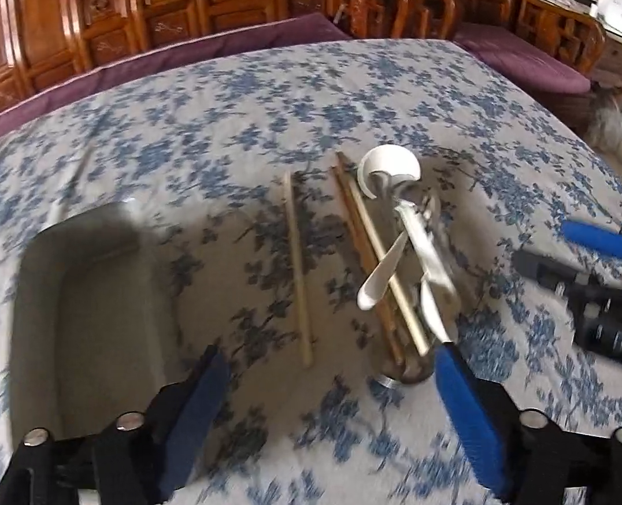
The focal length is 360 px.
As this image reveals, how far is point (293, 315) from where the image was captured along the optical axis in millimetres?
247

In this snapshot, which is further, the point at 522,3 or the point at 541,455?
the point at 522,3

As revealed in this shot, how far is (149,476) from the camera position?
0.063 metres

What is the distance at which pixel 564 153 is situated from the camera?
374 mm

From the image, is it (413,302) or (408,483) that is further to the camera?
(413,302)

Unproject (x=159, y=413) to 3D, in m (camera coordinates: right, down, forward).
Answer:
(-0.040, 0.042, 0.080)

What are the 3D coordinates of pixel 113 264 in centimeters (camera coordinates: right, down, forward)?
(-17.1, 1.0, 27.4)

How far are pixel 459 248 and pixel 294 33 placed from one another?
3.055ft

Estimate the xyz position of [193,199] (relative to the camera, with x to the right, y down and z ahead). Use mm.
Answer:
(-112, -50, 324)

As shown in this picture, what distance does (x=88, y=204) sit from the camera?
0.329 metres

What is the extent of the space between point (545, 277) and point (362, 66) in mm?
476

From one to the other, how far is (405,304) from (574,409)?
0.509ft

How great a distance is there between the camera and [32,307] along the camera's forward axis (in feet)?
0.700

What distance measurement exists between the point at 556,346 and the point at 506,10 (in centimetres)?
155.9

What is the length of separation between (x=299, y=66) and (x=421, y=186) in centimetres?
32.2

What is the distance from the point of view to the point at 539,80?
781 millimetres

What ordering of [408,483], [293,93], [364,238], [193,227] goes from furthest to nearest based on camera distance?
[293,93]
[193,227]
[364,238]
[408,483]

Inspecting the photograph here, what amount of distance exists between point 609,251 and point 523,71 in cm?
88.8

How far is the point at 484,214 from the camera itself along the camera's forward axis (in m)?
0.305

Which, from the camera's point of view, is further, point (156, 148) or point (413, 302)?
point (156, 148)

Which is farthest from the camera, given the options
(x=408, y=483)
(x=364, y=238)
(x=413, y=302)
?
(x=364, y=238)

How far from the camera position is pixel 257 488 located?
6.86 inches

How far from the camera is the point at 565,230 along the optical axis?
0.197m
